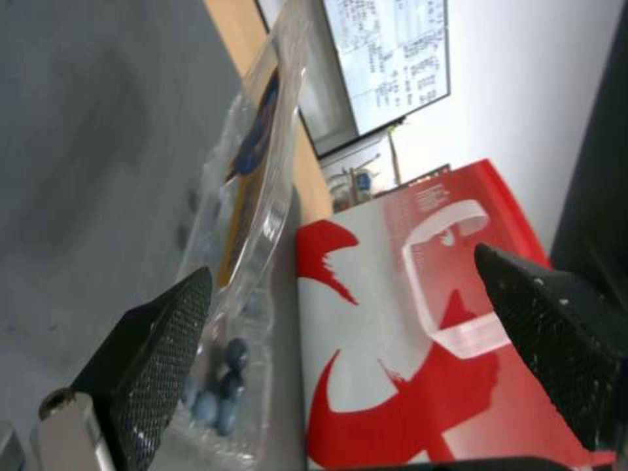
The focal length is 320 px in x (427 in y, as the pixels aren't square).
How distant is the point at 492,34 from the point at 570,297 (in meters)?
3.13

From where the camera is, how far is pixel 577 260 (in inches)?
163.36

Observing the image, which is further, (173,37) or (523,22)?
(523,22)

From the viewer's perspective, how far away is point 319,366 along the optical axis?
0.39 meters

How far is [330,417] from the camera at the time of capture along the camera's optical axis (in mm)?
355

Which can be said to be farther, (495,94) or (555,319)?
(495,94)

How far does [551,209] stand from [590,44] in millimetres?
1584

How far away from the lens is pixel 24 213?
129mm

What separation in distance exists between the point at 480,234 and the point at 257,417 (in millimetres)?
281

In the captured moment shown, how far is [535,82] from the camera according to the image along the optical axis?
2.81m

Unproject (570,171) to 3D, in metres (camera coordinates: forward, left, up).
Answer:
(3.427, -2.821, 0.572)

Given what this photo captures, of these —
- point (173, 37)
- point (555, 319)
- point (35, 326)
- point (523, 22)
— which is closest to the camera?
point (555, 319)

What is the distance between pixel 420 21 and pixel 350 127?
1.11 m

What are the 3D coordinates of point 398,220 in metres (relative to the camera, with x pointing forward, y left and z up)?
(0.433, -0.117, 0.021)

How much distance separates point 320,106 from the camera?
10.597ft

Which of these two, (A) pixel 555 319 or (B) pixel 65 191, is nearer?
(A) pixel 555 319

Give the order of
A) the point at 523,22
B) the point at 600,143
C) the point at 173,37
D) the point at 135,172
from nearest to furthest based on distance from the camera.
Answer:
the point at 135,172, the point at 173,37, the point at 523,22, the point at 600,143

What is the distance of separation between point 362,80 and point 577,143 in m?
2.33

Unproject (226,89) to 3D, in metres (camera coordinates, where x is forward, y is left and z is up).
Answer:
(0.347, 0.094, 0.124)

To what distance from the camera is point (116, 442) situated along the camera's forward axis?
0.218 feet

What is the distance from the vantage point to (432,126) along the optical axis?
307.9 centimetres

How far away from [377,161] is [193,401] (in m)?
3.12

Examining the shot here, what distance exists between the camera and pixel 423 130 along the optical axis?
121.93 inches
